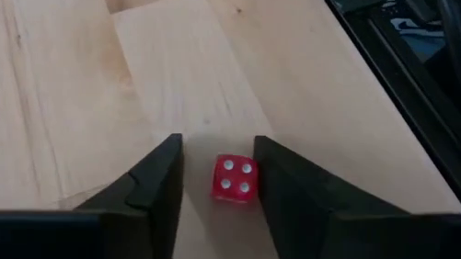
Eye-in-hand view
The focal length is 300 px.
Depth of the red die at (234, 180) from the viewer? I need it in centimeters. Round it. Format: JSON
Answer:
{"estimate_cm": 10}
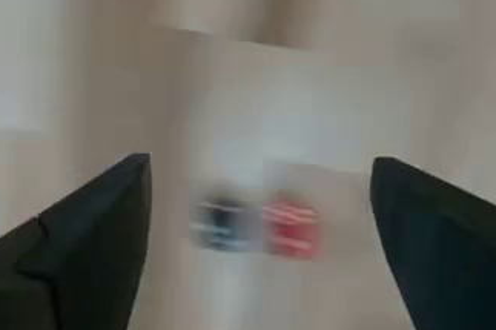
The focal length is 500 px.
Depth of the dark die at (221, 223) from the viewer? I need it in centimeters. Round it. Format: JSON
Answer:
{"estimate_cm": 19}
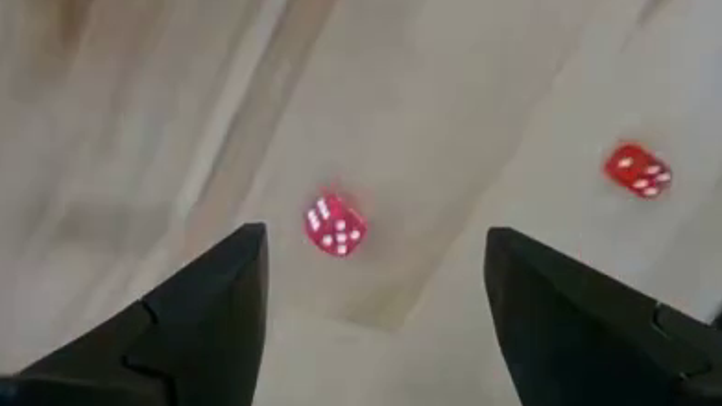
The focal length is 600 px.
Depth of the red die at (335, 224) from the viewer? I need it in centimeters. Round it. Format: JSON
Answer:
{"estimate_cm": 19}
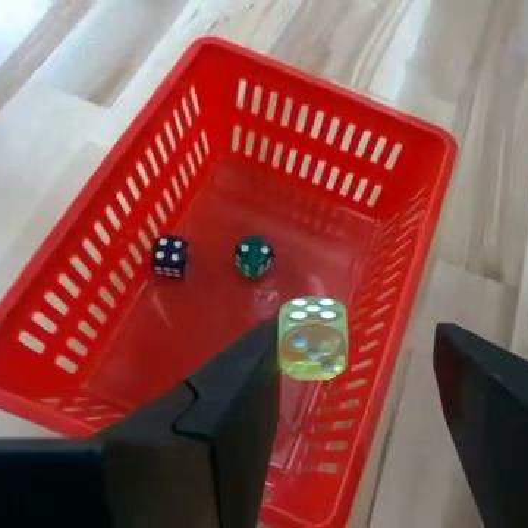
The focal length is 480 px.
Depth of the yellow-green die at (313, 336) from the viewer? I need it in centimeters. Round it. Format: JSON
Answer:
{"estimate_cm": 10}
